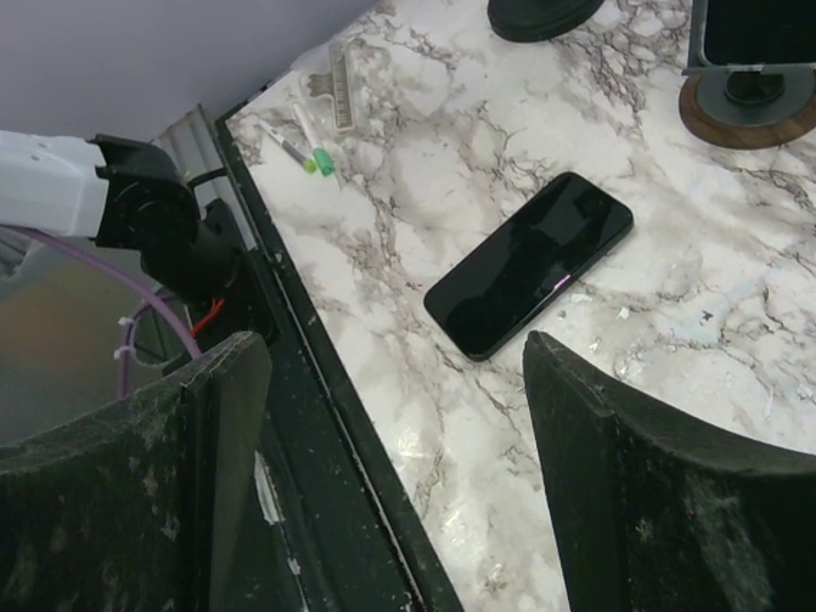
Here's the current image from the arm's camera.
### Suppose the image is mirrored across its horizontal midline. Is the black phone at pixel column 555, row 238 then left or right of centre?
right

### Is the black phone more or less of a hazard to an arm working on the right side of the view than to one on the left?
more

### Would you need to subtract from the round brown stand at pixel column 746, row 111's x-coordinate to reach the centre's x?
yes

